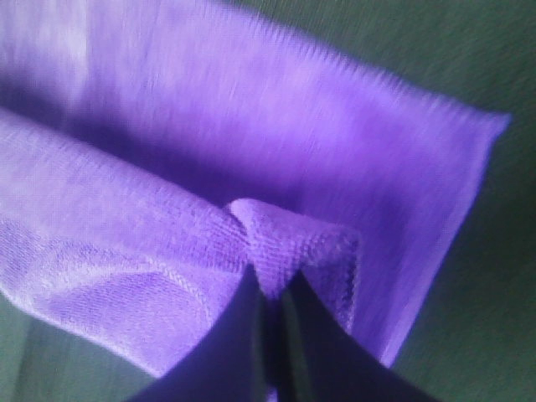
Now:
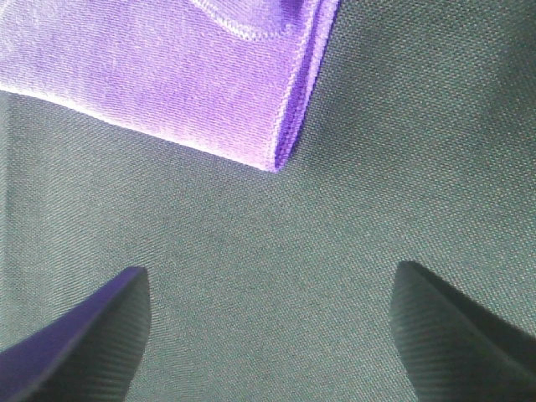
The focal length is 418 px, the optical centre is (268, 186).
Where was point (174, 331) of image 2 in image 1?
out of view
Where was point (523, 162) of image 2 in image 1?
out of view
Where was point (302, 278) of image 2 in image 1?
out of view
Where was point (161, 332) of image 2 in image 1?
out of view
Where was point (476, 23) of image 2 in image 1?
out of view
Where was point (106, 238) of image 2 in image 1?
out of view
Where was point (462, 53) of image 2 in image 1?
out of view
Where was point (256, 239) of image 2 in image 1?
out of view
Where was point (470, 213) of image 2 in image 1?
out of view
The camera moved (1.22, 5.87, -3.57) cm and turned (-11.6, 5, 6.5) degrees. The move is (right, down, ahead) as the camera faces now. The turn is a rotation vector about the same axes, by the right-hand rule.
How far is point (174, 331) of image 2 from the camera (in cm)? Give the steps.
Match in image 1: out of view, so can't triangulate
Estimated depth ≈ 30.6 cm
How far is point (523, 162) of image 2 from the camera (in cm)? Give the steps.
Match in image 1: out of view, so can't triangulate
Estimated depth ≈ 20.5 cm
